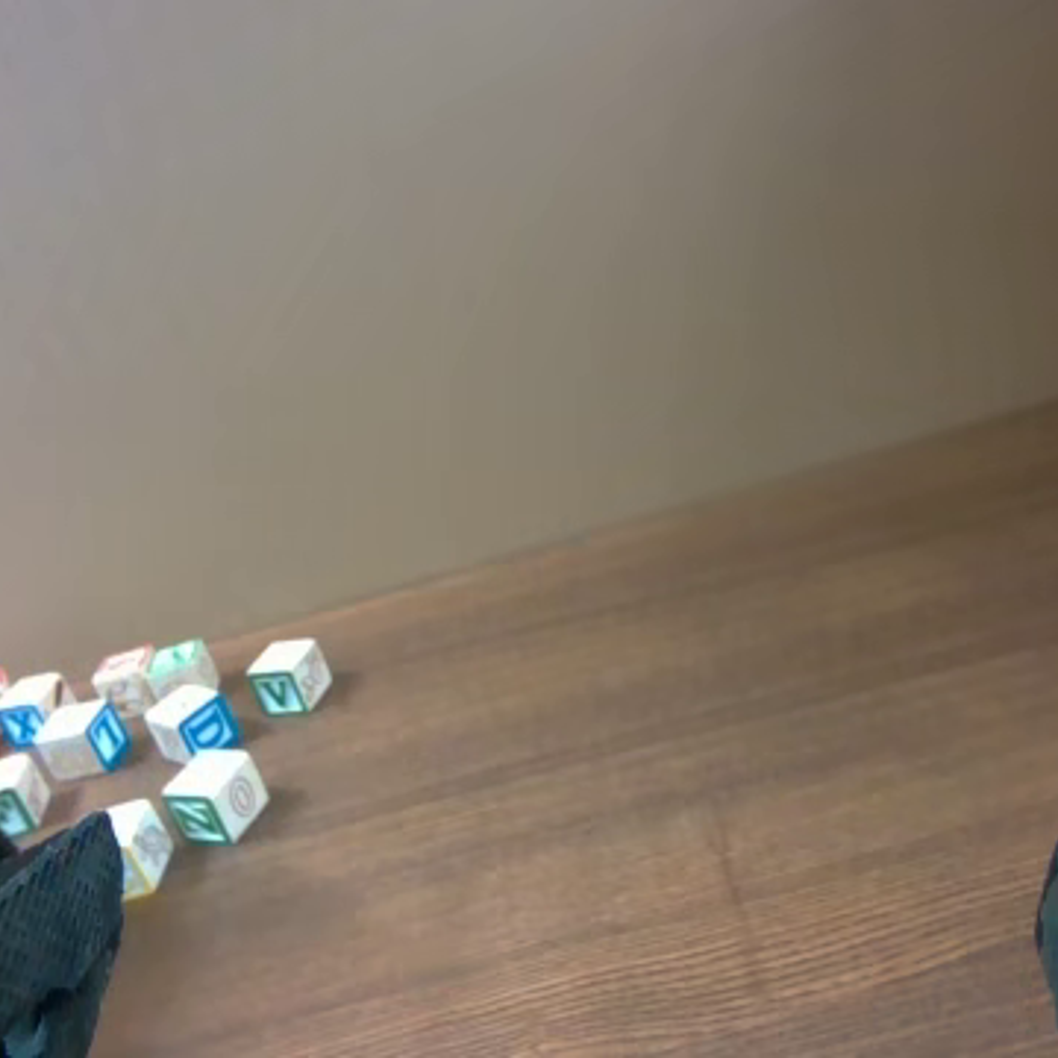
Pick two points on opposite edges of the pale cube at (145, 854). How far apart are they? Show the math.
Physical size ≈ 3.9 cm
Endpoints: (133, 800), (153, 889)
Size in the image = sqrt((153 - 133)^2 + (889 - 800)^2) = 91 px
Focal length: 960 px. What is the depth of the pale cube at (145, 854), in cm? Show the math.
Distance from the camera = focal length * physical size / size in the image = 960 * 3.9 / 91 = 41.1 cm
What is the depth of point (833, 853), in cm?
34.1
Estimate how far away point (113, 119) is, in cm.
52.1
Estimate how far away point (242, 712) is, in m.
0.538
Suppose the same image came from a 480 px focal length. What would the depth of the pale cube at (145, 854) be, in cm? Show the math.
Distance from the camera = focal length * physical size / size in the image = 480 * 3.9 / 91 = 20.6 cm
